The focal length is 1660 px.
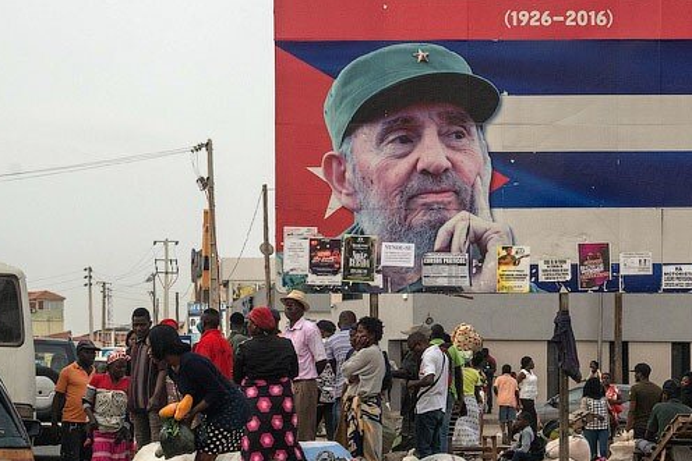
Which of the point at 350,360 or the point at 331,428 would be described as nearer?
the point at 350,360

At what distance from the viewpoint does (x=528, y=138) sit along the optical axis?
20541 mm

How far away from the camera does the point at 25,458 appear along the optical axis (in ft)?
35.3

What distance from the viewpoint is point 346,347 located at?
64.2 ft

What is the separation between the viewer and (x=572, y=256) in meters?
20.3

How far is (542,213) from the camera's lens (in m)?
20.6

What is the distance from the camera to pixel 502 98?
2042cm

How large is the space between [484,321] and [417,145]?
34.7m

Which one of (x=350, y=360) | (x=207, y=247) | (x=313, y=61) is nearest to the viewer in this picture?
(x=350, y=360)

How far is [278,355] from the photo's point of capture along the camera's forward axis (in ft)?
47.0

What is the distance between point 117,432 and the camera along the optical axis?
16259mm

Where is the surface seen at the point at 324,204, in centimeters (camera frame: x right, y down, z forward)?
(-27, -33, 2058)

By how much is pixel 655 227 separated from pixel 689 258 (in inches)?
22.5

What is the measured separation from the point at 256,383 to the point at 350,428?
14.6ft

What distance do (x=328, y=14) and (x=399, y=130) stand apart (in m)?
1.68

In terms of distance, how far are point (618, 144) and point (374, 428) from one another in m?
5.29

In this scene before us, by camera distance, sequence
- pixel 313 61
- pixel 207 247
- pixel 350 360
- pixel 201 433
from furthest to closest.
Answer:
1. pixel 207 247
2. pixel 313 61
3. pixel 350 360
4. pixel 201 433

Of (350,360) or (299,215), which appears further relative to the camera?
(299,215)

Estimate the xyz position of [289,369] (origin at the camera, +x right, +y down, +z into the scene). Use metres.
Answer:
(-0.49, 1.20, 14.38)

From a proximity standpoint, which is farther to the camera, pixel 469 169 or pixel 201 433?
pixel 469 169

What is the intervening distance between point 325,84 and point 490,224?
270cm

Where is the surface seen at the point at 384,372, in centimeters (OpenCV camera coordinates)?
(41, 150, 1750)

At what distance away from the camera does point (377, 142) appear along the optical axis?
20.6m
